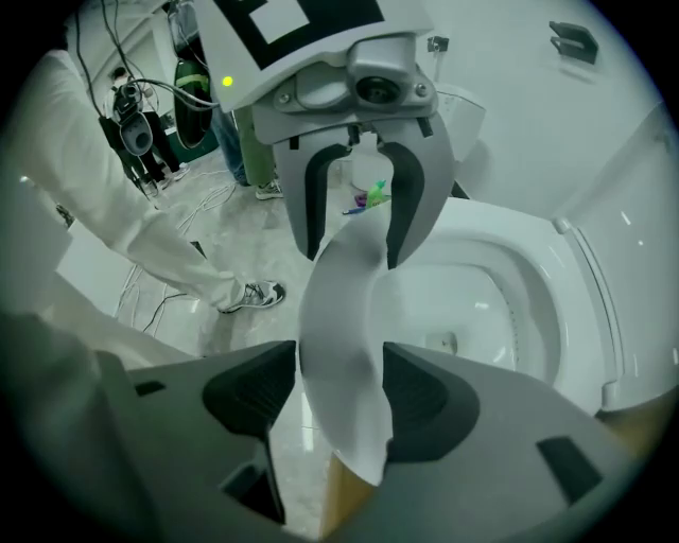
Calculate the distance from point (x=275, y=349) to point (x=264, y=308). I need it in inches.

21.9 inches.

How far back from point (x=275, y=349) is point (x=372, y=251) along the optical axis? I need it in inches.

1.8 inches.

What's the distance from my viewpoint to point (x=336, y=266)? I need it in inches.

4.4 inches.

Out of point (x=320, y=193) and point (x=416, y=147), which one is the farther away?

Point (x=320, y=193).

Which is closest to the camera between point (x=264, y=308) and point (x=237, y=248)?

Point (x=264, y=308).

